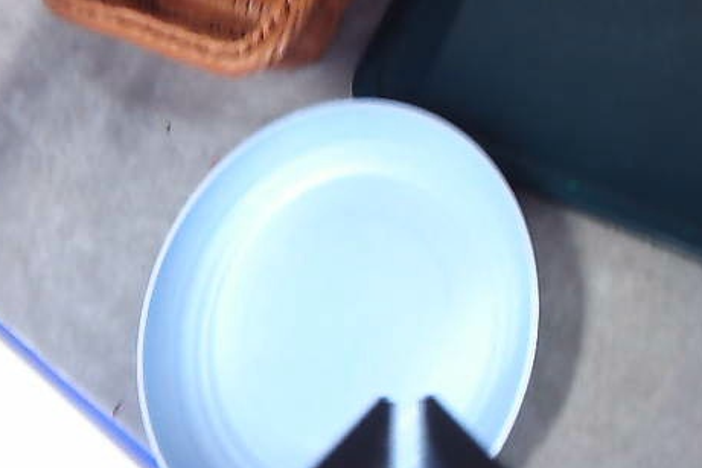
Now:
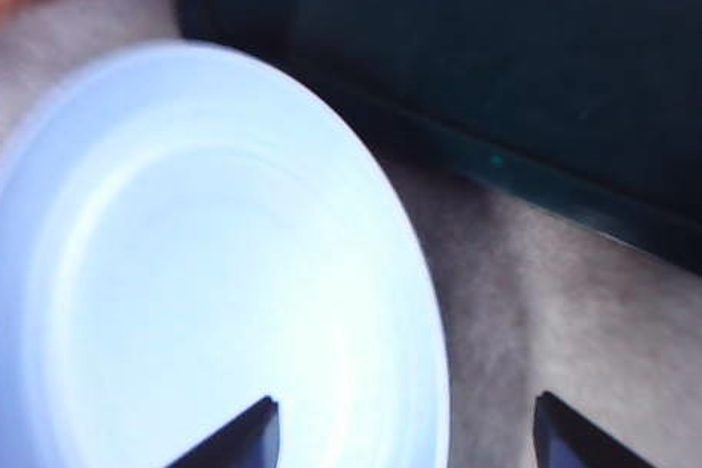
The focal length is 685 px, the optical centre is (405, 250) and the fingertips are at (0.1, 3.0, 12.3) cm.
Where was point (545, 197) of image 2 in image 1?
[603, 210]
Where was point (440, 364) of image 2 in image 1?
[532, 322]
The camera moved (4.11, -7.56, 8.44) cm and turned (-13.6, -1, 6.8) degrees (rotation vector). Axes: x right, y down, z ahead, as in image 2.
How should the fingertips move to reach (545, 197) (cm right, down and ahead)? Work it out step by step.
Match in image 1: (603, 210)
Lens distortion: small
Corrected for the turn = (603, 210) rotated by (13.6, 1, -6.8) degrees = (609, 15)
Shift in y = 15 - 197 = -182 px
Pixels from centre = 15 - 250 = -235 px
Depth = (focal length * move down - pixels from centre * move ahead) / shift = (685 * (-7.56) - (-235) * 8.44) / (-182) = (-5178.6 - (-1983.4)) / (-182) = -3195.2 / (-182) = 17.6 cm
Right of the camera = (x - centre x) * depth / focal length = (545 - 405) * 17.6 / 685 = 3.6 cm
Down from the camera = (y - centre y) * depth / focal length = (197 - 250) * 17.6 / 685 = -1.4 cm
Offset = (right, down, depth) - fingertips = (3.6, -1.4, 17.6) - (0.1, 3.0, 12.3) = (3.5, -4.4, 5.3) cm
Is that point where the fingertips would close? no
